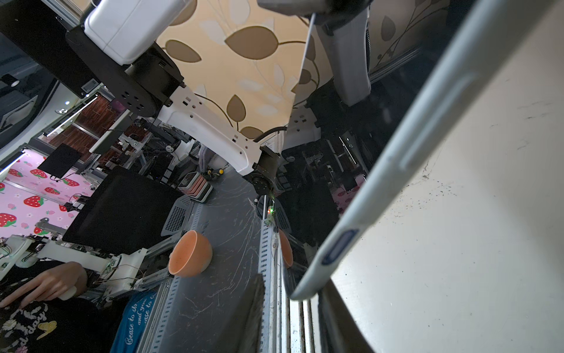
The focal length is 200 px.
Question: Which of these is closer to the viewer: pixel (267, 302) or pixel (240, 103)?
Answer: That would be pixel (267, 302).

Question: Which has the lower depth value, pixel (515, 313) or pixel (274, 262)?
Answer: Should be pixel (515, 313).

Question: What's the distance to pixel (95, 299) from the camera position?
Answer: Approximately 77.2 cm.

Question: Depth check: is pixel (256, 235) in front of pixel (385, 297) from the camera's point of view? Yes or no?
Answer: no

